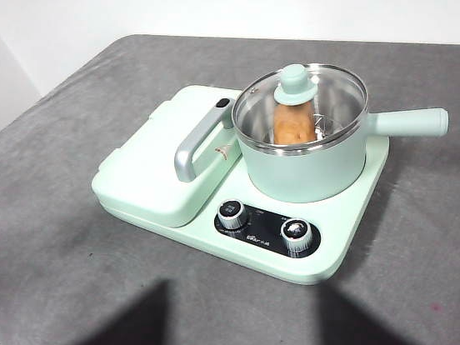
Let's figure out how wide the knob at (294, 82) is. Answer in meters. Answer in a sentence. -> From the image, the width of the knob at (294, 82) is estimated at 0.043 m.
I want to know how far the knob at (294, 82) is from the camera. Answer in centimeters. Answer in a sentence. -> From the viewpoint of this photo, the knob at (294, 82) is 40.7 cm away.
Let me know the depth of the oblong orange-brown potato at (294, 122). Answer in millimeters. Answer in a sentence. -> From where the picture was taken, the oblong orange-brown potato at (294, 122) is about 429 mm away.
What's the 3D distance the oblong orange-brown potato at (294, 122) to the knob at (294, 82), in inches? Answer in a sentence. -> The actual distance between the oblong orange-brown potato at (294, 122) and the knob at (294, 82) is close to 1.8 in.
